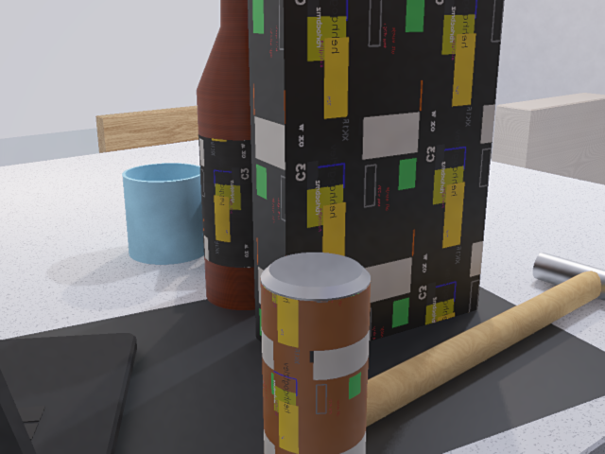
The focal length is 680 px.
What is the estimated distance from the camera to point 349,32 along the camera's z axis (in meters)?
0.457

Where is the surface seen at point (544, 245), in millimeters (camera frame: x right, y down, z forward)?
(267, 20, 757)

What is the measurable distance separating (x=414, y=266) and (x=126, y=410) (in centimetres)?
24.3

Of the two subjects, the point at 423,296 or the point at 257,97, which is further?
the point at 423,296

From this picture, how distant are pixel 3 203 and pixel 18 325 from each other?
39.8 cm

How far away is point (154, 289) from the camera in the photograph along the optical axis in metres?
0.641

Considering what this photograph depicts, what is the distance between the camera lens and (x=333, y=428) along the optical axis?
328 millimetres

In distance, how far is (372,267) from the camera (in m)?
0.523

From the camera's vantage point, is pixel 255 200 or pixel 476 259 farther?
pixel 476 259

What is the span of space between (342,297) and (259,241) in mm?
212

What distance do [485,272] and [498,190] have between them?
327 millimetres

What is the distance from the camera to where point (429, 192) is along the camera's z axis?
0.532 m

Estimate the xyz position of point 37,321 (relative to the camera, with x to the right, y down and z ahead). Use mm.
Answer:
(-224, 80, 579)

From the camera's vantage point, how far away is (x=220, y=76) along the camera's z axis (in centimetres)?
54.4

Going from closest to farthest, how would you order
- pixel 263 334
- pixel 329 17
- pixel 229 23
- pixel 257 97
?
pixel 263 334, pixel 329 17, pixel 257 97, pixel 229 23

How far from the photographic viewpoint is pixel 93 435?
406 mm

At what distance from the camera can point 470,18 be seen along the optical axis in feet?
1.658

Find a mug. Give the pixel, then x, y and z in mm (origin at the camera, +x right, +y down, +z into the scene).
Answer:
[164, 213], at (-139, -14, 686)
